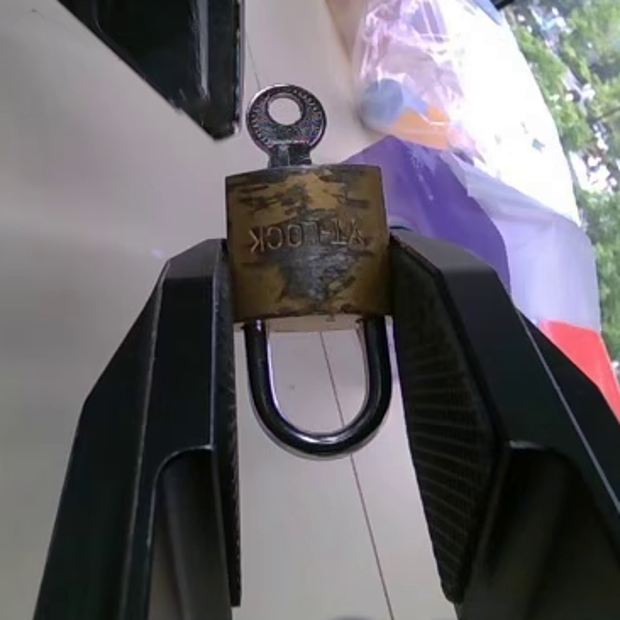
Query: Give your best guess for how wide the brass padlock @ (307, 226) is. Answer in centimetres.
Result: Around 2.2 centimetres.
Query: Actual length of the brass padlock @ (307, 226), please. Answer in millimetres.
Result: Around 57 millimetres.
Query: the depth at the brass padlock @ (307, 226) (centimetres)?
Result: Around 9.6 centimetres.
